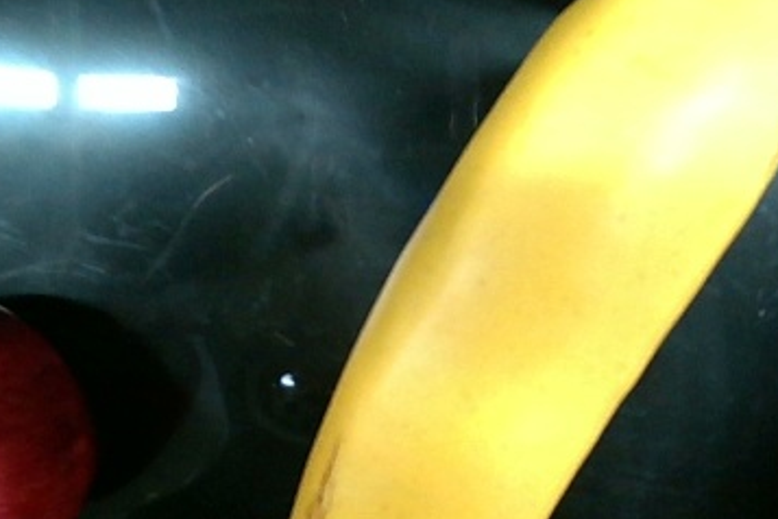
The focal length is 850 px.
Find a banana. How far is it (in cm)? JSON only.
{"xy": [558, 308], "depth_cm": 10.8}
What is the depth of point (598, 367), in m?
0.11
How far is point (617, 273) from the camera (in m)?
0.11
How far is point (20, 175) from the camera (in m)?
0.21
